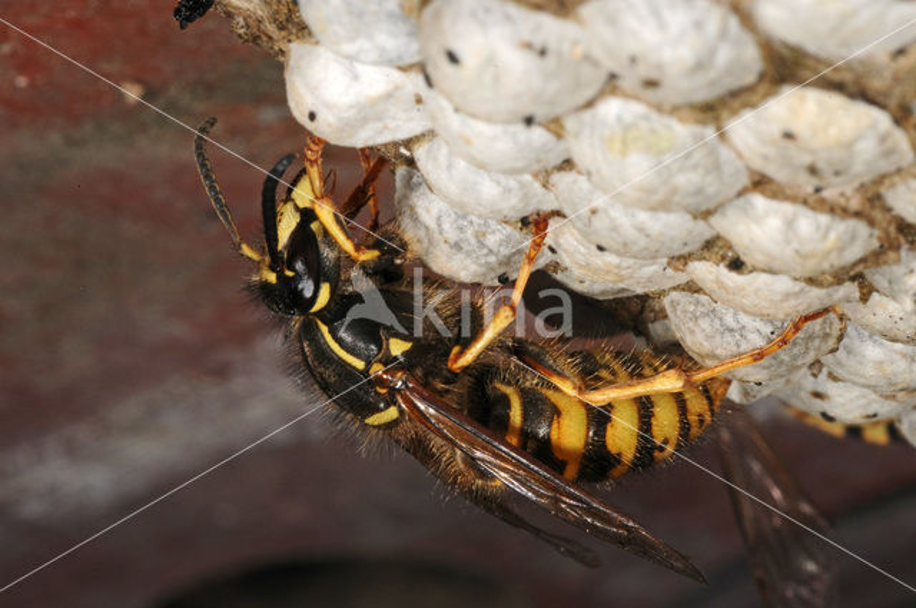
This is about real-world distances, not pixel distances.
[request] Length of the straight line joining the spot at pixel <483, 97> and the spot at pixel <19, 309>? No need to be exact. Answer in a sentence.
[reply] From the spot at pixel <483, 97> to the spot at pixel <19, 309> it is 1 inch.
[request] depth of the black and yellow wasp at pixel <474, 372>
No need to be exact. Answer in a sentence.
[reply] Along the camera's viewing axis, the black and yellow wasp at pixel <474, 372> is 2 inches out.
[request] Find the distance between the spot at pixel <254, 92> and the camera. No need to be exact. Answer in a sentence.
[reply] From the lens, the spot at pixel <254, 92> is about 2 inches away.
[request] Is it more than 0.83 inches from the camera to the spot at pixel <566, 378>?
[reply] Yes.
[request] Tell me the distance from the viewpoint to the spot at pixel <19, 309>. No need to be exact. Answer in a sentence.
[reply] In camera coordinates, the spot at pixel <19, 309> has a depth of 2 inches.
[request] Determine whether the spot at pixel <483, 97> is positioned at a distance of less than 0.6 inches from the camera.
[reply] No.
